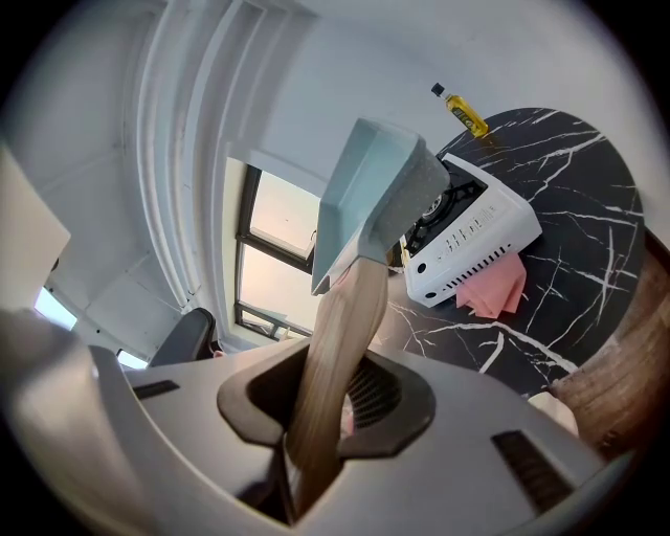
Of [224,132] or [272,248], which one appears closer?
[224,132]

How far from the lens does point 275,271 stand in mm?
2030

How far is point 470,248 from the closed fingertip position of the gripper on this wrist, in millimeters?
256

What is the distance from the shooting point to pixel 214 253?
4.972 feet

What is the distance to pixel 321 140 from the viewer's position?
31.27 inches

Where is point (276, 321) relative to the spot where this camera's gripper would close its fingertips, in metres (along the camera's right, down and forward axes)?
(-1.110, 1.069, 2.817)

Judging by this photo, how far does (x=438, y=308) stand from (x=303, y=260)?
1616 mm

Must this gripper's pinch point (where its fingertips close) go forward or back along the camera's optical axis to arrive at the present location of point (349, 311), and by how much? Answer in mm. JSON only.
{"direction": "back", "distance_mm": 33}

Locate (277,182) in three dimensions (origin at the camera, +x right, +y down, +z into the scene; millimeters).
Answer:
(-493, -729, 1270)

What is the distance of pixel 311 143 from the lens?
0.81 metres

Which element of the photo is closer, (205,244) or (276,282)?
(205,244)

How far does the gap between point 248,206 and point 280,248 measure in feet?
1.86

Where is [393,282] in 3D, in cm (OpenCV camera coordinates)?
(20.2, 5.8, 51.8)

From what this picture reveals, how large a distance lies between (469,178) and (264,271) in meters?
2.21

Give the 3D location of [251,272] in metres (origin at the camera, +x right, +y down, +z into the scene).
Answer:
(-1.175, 0.111, 2.126)

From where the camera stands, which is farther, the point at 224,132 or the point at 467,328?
the point at 224,132

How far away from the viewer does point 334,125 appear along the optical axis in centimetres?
72.6

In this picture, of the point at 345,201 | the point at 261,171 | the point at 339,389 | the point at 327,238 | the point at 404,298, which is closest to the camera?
the point at 339,389

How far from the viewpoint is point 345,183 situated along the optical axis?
8.93 inches

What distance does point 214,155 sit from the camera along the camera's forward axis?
869 millimetres

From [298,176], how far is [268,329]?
10.940 feet

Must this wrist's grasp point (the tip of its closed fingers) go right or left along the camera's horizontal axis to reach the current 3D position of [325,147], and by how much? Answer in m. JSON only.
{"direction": "left", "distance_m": 0.044}

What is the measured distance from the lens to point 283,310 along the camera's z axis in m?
2.68

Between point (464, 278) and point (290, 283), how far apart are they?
6.864 feet

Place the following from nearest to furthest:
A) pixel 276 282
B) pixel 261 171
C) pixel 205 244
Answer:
pixel 261 171
pixel 205 244
pixel 276 282

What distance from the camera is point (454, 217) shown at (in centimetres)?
26.0

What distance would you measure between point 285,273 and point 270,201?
96.3 cm
